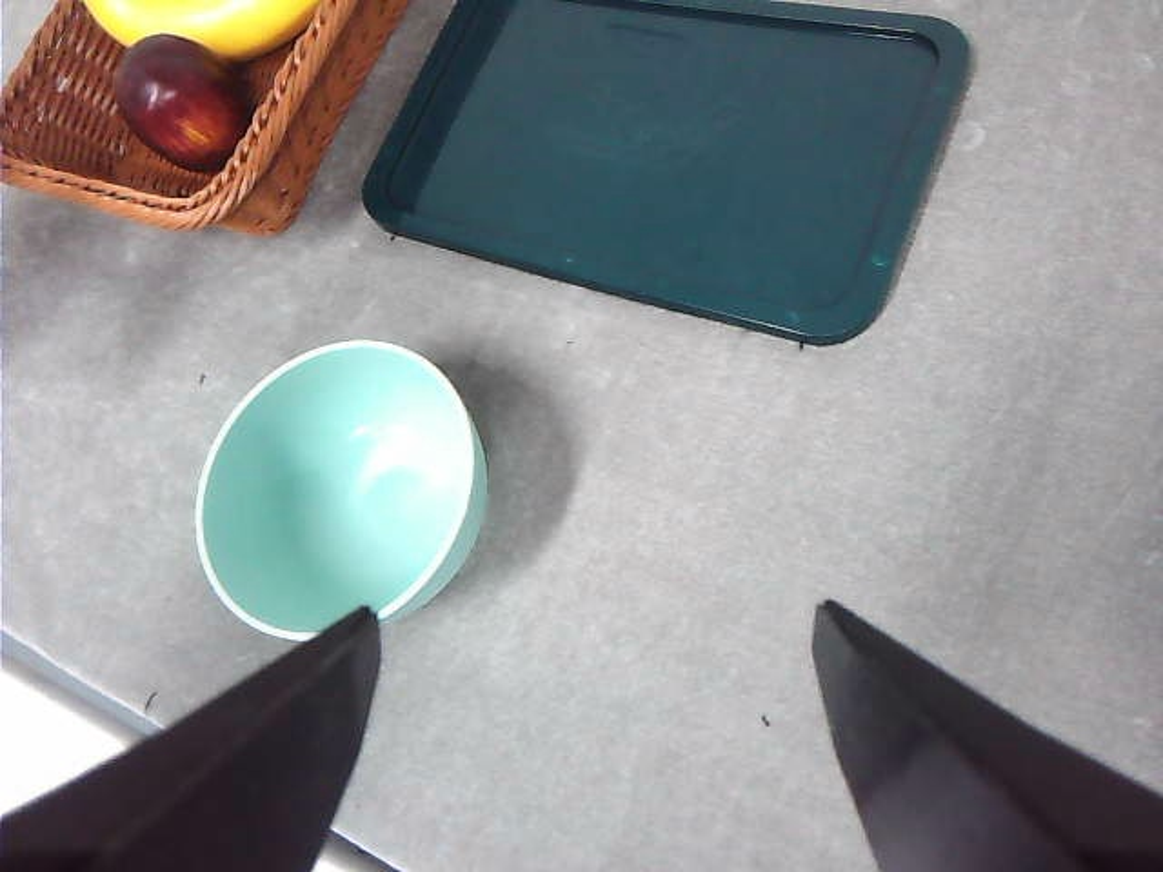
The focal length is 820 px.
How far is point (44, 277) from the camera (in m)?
0.482
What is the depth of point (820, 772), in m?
0.292
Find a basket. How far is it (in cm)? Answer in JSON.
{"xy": [69, 146], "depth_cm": 46.5}
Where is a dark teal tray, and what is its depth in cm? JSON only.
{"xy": [720, 158], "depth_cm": 38.1}
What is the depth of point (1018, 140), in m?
0.348
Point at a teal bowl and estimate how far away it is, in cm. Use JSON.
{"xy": [340, 489], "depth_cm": 37.8}
